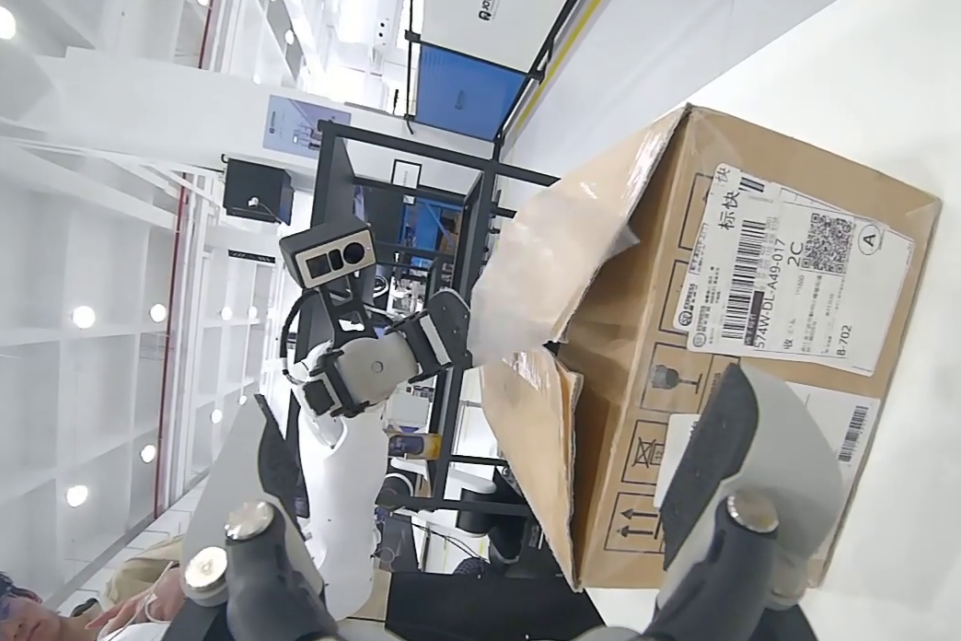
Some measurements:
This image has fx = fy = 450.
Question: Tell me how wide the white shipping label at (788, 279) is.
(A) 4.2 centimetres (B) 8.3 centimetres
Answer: (B) 8.3 centimetres

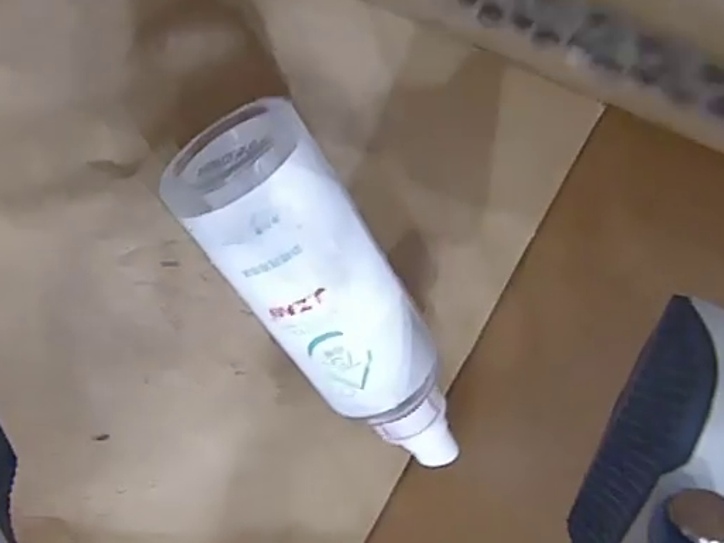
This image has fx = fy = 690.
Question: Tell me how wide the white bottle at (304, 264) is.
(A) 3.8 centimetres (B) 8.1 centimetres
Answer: (A) 3.8 centimetres

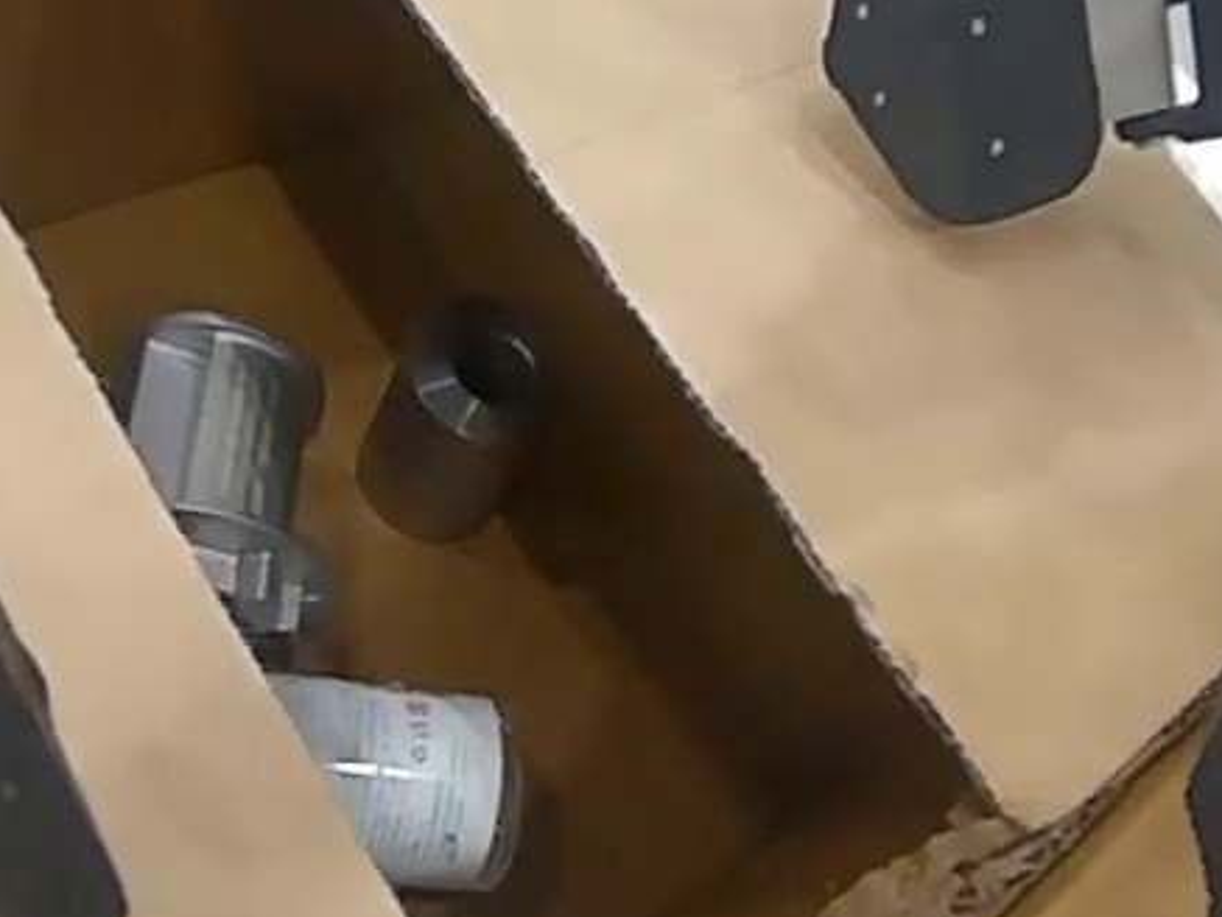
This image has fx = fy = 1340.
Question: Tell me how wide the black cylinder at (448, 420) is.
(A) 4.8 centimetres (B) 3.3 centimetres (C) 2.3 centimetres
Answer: (B) 3.3 centimetres

